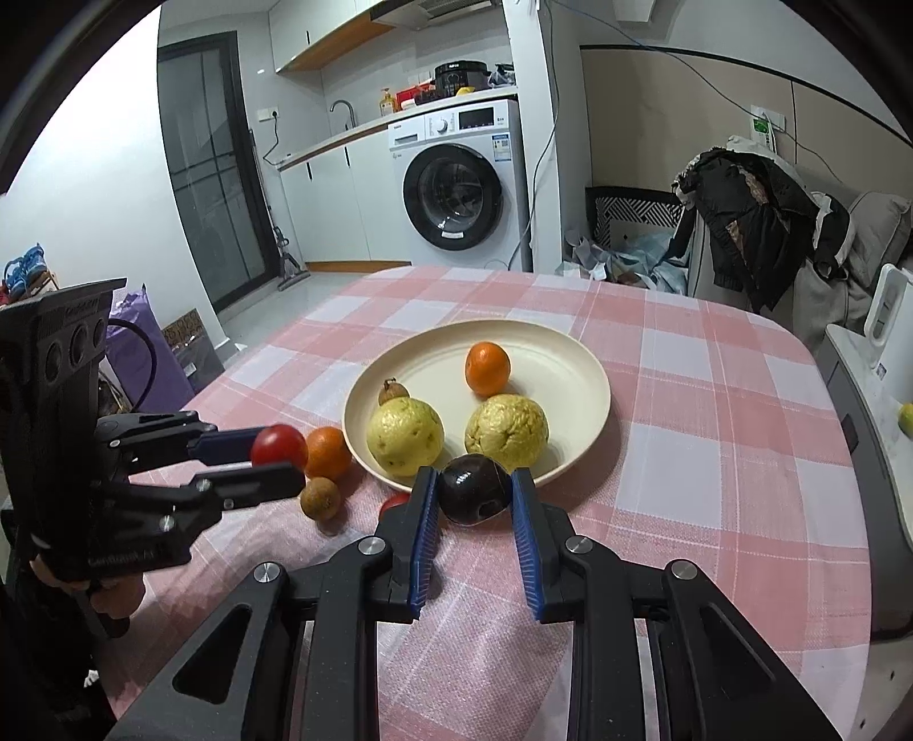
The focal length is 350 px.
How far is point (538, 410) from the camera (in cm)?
20.4
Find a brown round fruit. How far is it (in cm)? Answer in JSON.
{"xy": [320, 497], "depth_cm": 19.7}
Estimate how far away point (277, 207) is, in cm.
201.3
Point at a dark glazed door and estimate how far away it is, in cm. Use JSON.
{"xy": [211, 166], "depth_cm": 145.9}
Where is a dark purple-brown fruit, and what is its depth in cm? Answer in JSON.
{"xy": [475, 491], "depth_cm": 11.1}
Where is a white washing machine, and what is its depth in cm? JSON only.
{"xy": [457, 183], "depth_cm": 142.4}
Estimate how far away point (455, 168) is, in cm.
135.9
